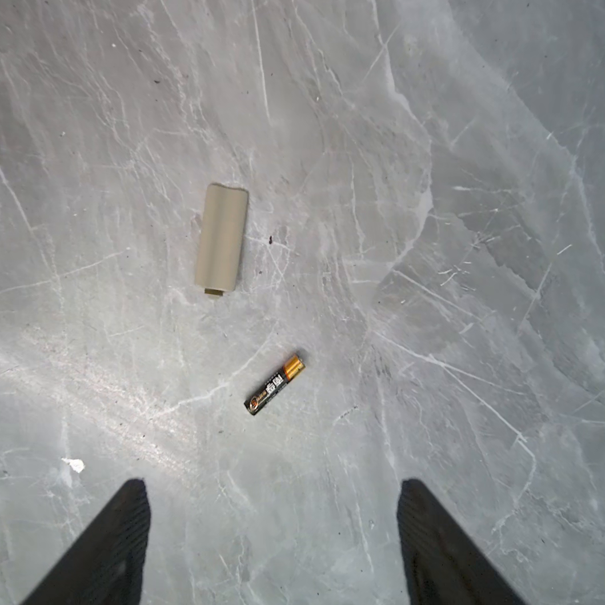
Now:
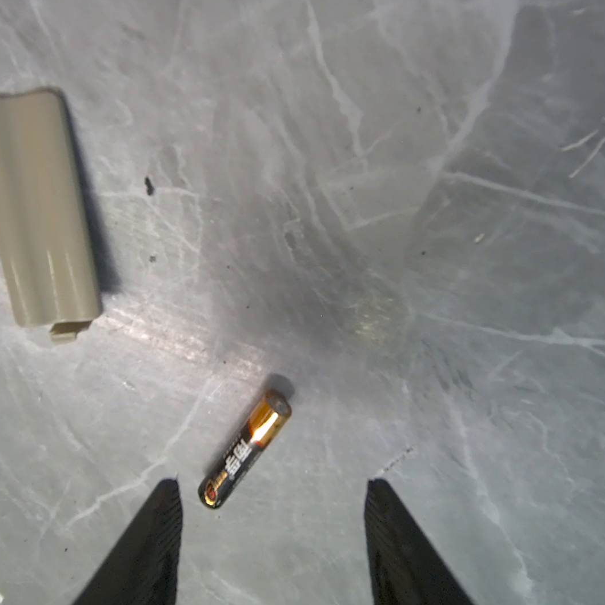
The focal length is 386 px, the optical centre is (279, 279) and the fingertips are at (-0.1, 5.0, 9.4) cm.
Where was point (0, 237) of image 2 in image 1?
[197, 242]
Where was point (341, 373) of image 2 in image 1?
[331, 353]
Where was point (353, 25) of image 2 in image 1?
[368, 203]
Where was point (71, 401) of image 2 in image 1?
[190, 336]
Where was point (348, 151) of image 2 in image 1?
[356, 249]
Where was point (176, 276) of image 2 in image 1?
[268, 283]
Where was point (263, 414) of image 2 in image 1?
[294, 362]
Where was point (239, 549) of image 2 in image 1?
[248, 456]
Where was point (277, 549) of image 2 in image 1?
[271, 461]
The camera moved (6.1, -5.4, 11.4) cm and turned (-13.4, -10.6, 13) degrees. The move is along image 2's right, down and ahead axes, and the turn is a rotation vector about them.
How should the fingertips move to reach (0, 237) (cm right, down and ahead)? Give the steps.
Same point in image 1: (197, 242)
Lens distortion: small
Without the rotation = (197, 242) rotated by (13.4, 10.6, -13) degrees = (251, 162)
Shift in x = 251 - 0 = 251 px
Pixels from centre = 251 - 279 = -28 px
Depth = (focal length × move right - pixels from centre × move ahead) / shift = (386 × 6.1 - (-28) × 11.4) / 251 = (2354.6 - (-319.2)) / 251 = 2673.8 / 251 = 10.7 cm
Right of the camera = (x - centre x) × depth / focal length = (0 - 279) × 10.7 / 386 = -7.7 cm
Down from the camera = (y - centre y) × depth / focal length = (237 - 279) × 10.7 / 386 = -1.2 cm
Offset = (right, down, depth) - fingertips = (-7.7, -1.2, 10.7) - (-0.1, 5.0, 9.4) = (-7.6, -6.2, 1.3) cm
Would the fingertips close on that exact spot? no
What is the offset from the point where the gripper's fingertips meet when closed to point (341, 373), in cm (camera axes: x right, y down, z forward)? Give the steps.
Same point in image 1: (331, 353)
Lens distortion: small
Without the rotation = (331, 353) rotated by (13.4, 10.6, -13) degrees = (411, 241)
Shift in y = 241 - 373 = -132 px
Pixels from centre = 241 - 279 = -38 px
Depth = (focal length × move down - pixels from centre × move ahead) / shift = (386 × (-5.4) - (-38) × 11.4) / (-132) = (-2084.4 - (-433.2)) / (-132) = -1651.2 / (-132) = 12.5 cm
Right of the camera ≈ 2.0 cm
Down from the camera ≈ 2.8 cm
Offset = (right, down, depth) - fingertips = (2.0, 2.8, 12.5) - (-0.1, 5.0, 9.4) = (2.1, -2.2, 3.1) cm
Would the fingertips close on that exact spot? no
